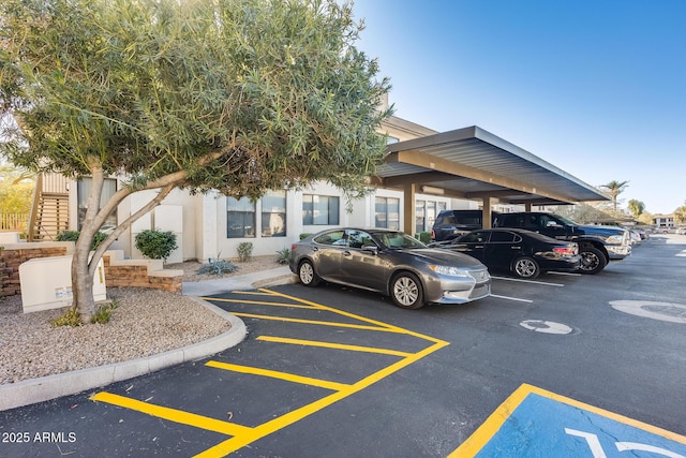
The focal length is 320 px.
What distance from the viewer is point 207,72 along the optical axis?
3.36 meters

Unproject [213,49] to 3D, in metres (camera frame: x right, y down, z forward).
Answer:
(-1.42, -1.97, 3.49)

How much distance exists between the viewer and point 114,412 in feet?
8.95

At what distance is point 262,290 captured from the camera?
7797mm

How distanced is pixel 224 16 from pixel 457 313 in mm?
5711

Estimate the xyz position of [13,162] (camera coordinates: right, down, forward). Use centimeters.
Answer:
(-485, -98, 467)

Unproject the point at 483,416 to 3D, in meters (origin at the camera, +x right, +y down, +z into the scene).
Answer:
(1.21, 1.61, 2.73)

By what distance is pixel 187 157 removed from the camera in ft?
14.1

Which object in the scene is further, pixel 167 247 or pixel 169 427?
pixel 167 247

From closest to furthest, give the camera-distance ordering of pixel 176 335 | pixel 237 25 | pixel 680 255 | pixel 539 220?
pixel 237 25 → pixel 176 335 → pixel 539 220 → pixel 680 255

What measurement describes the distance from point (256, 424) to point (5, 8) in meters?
5.05

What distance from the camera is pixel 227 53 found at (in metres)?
3.45

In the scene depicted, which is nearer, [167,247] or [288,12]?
[288,12]

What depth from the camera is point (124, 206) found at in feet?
33.4

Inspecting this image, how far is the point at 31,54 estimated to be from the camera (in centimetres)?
376

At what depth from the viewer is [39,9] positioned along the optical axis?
351cm

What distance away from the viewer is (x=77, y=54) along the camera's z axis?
12.4 feet

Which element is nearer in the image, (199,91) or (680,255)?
(199,91)

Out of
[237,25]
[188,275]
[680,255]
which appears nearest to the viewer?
[237,25]

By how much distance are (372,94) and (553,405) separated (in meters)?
4.01

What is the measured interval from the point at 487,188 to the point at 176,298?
13.3m

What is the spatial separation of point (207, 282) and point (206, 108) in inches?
236

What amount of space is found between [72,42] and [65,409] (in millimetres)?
3932
